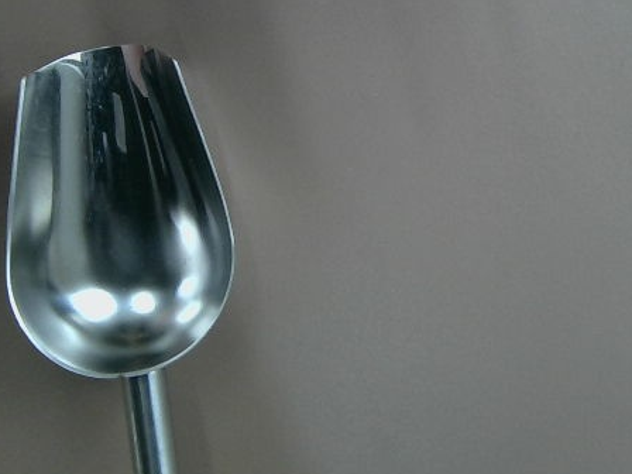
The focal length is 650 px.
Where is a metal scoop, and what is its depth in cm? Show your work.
Location: (120, 258)
Endpoints: (7, 264), (233, 264)
Size in the image = 233 - 7 = 226 px
True size ≈ 9.7 cm
Distance = focal length · true size / size in the image = 650 · 9.7 / 226 = 27.9 cm
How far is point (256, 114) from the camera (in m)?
0.325
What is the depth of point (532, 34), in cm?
33.2
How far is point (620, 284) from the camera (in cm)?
34.5
